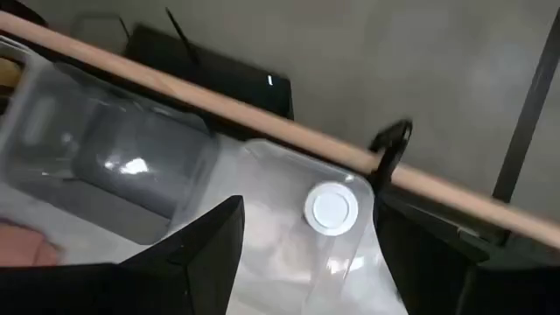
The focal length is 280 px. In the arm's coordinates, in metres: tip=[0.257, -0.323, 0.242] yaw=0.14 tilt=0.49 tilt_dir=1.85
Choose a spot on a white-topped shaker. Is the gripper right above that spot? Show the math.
White-topped shaker: pixel (331, 208)
Spot straight below the gripper: (310, 200)
Offset right in the picture ≈ 0.017 m
Offset up in the picture ≈ -0.006 m
Picture right, in the arm's axes = (cos(yaw), sin(yaw)) = (cos(0.14), sin(0.14)) = (0.990, 0.140)
Picture up, in the arm's axes = (-sin(yaw), cos(yaw)) = (-0.140, 0.990)
Move = offset right × picture right + offset up × picture up = 0.017 × (0.990, 0.140) + (-0.006) × (-0.140, 0.990) = (0.018, -0.004) m
Target = tip + move = (0.257, -0.323) + (0.018, -0.004) = (0.275, -0.327) m
Distance to move = √(0.018² + (-0.004)²) = 0.018 m
Lined up (within 0.02 m)? 0.018 < 0.02, so yes
